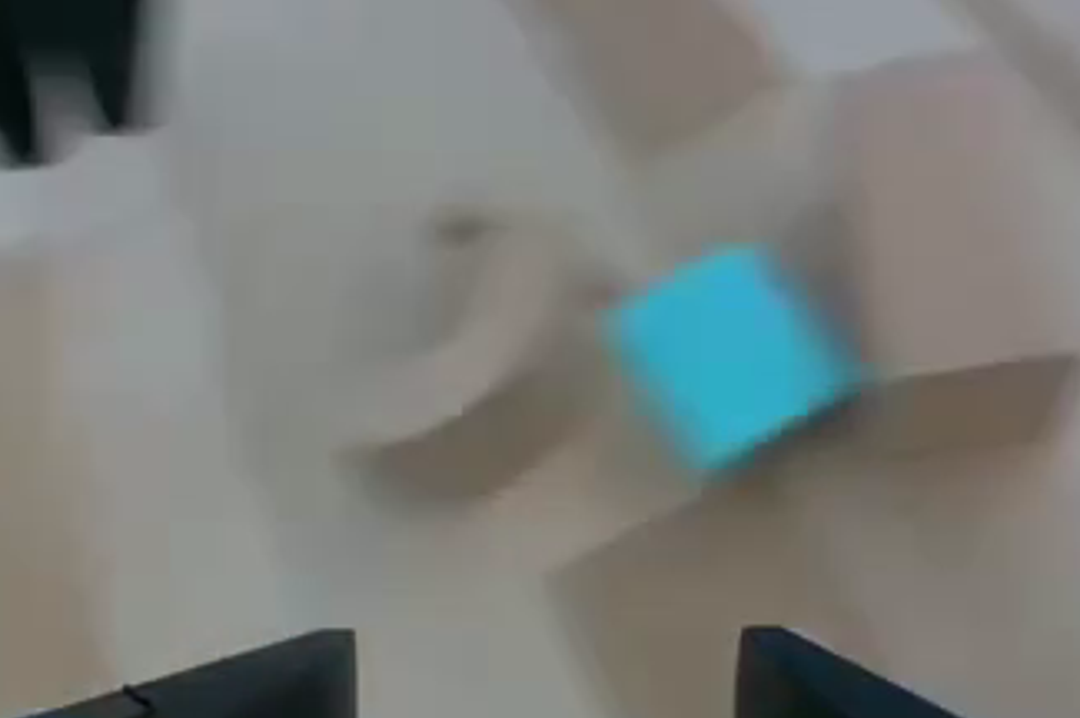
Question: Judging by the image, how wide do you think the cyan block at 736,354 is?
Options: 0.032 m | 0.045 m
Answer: 0.032 m

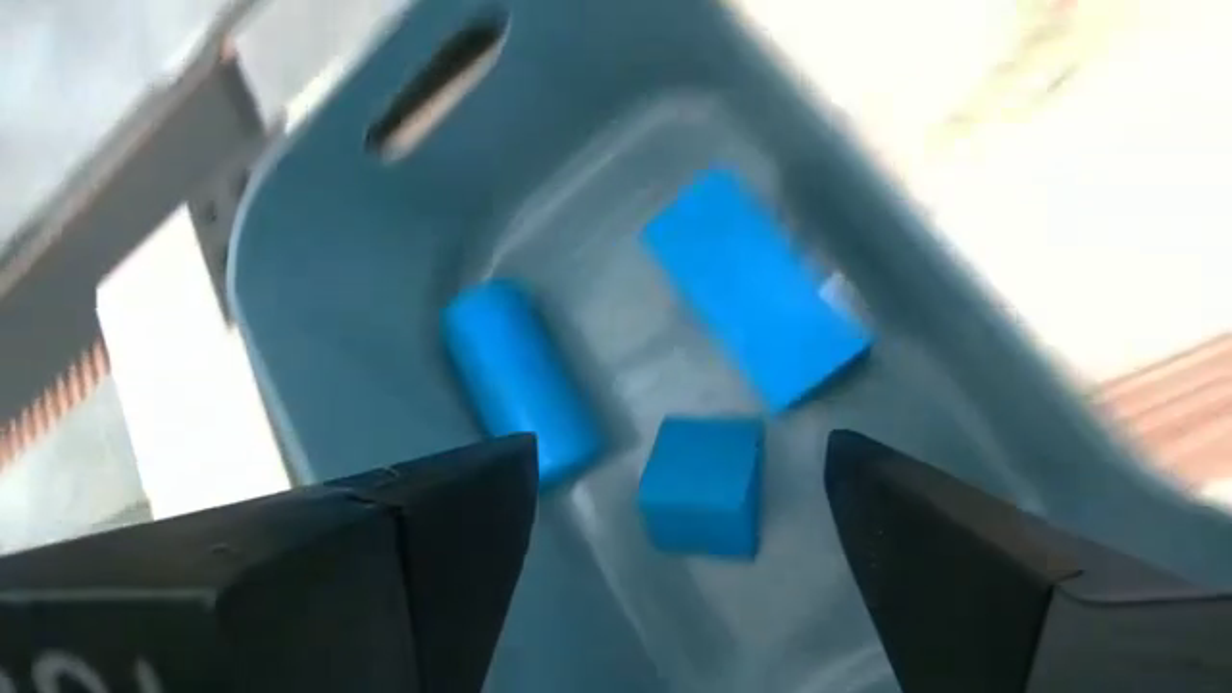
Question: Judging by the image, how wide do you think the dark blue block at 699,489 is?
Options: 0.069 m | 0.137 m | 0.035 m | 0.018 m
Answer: 0.035 m

